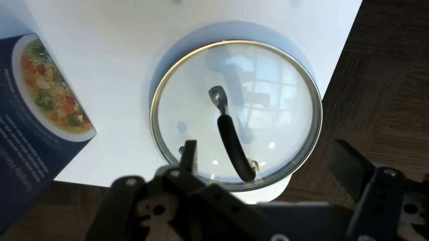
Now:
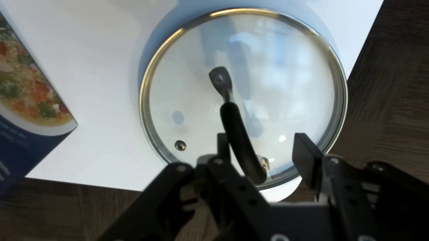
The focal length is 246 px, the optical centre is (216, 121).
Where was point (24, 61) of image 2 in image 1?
[57, 79]
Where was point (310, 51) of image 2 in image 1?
[291, 73]
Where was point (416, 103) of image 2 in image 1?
[403, 115]
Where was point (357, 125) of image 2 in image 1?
[348, 136]
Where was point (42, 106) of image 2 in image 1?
[70, 117]
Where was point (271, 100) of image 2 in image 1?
[260, 113]
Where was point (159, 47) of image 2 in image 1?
[169, 69]
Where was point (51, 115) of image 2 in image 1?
[77, 124]
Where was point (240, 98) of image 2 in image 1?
[234, 112]
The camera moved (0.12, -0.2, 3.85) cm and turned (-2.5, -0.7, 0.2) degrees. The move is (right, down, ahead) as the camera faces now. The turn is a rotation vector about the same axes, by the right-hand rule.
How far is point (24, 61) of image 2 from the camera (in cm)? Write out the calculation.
In image 1: (57, 79)
Lens distortion: small
With the camera's turn undone = (57, 79) rotated by (2.5, 0.7, -0.2) degrees = (60, 69)
Shift in x = 60 - 24 = 36 px
Pixels from centre = 60 - 216 = -156 px
Depth = (focal length * move right - pixels from centre * move ahead) / shift = (246 * 0.12 - (-156) * 3.85) / 36 = (29.52 - (-600.6)) / 36 = 630.12 / 36 = 17.5 cm
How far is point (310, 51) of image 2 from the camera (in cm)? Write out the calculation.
In image 1: (291, 73)
Lens distortion: small
With the camera's turn undone = (291, 73) rotated by (2.5, 0.7, -0.2) degrees = (295, 61)
Shift in x = 295 - 310 = -15 px
Pixels from centre = 295 - 216 = 79 px
Depth = (focal length * move right - pixels from centre * move ahead) / shift = (246 * 0.12 - 79 * 3.85) / (-15) = (29.52 - 304.15) / (-15) = -274.63 / (-15) = 18.3 cm
